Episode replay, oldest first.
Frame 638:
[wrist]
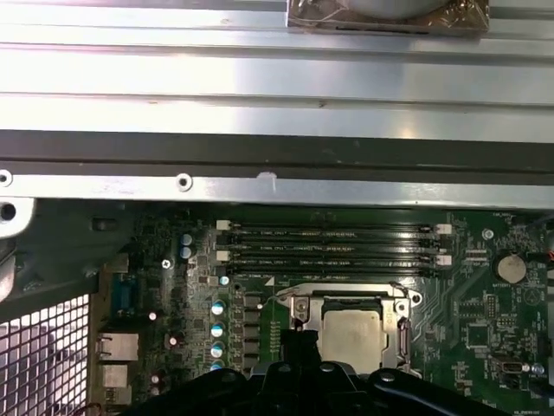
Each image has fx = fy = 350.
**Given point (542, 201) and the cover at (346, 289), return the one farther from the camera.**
The cover at (346, 289)

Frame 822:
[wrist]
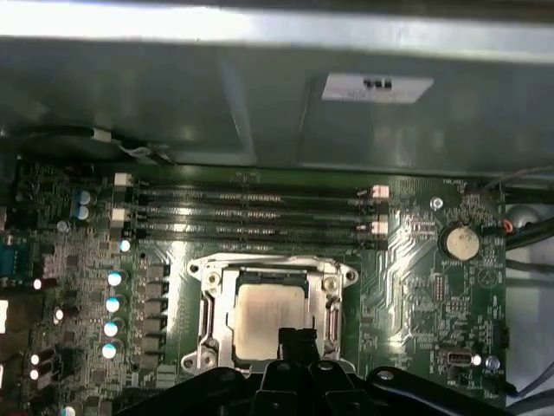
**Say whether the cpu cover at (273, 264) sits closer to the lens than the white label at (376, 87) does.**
Nope

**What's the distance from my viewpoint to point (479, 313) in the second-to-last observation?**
242 millimeters

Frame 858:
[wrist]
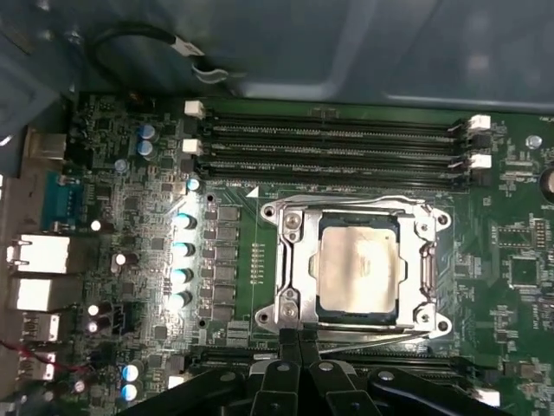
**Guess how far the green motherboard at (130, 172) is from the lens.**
187 millimeters

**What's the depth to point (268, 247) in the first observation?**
240 millimeters

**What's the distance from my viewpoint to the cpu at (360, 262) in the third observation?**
175 millimeters

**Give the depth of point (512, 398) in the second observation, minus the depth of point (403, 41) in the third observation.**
50 millimeters

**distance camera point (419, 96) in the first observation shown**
274 millimeters

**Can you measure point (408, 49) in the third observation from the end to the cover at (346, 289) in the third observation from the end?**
196 millimeters

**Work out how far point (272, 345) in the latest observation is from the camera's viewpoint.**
177 millimeters

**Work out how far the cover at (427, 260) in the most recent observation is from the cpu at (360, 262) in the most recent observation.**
35 millimeters

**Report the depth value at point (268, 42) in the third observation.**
147 millimeters

